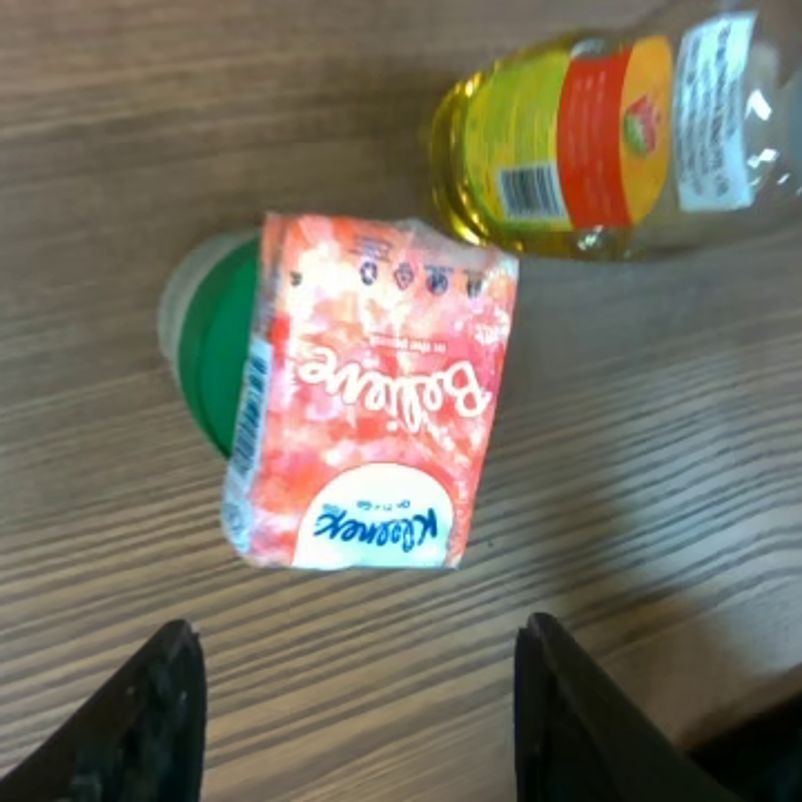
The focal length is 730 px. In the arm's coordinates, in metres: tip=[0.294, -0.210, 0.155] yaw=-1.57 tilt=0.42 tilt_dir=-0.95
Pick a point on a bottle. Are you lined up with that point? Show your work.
Bottle: pixel (656, 137)
Going straight down, the gripper lands at: (259, 505)
Offset right in the image ≈ 0.090 m
Offset up in the image ≈ 0.077 m
Image right, in the arm's axes = (cos(yaw), sin(yaw)) = (cos(-1.57), sin(-1.57)) = (0.001, -1.000)
Image up, in the arm's axes = (-sin(yaw), cos(yaw)) = (1.000, 0.001)
Move = offset right × image right + offset up × image up = 0.090 × (0.001, -1.000) + 0.077 × (1.000, 0.001) = (0.077, -0.090) m
New position = tip + move = (0.294, -0.210) + (0.077, -0.090) = (0.371, -0.300) m
Length of the move = √(0.077² + (-0.090)²) = 0.118 m
Lined up (within 0.02 m)? 0.118 ≥ 0.02, so no
